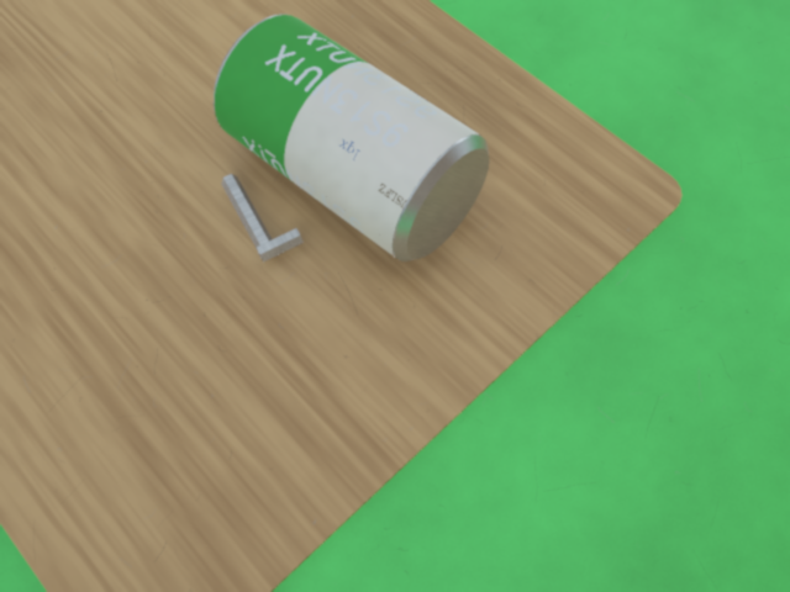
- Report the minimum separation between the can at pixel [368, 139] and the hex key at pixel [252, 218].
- 1.6cm
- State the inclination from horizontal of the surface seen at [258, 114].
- 54 deg
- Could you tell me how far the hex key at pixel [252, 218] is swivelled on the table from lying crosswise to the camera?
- 61 deg
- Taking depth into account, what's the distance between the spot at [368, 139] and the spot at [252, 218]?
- 8.3cm
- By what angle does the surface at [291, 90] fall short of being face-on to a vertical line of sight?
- 23 deg
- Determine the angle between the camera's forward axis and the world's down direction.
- 27 deg
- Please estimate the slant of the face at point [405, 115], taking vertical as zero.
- 77 deg
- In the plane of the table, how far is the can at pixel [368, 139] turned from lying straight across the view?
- 41 deg
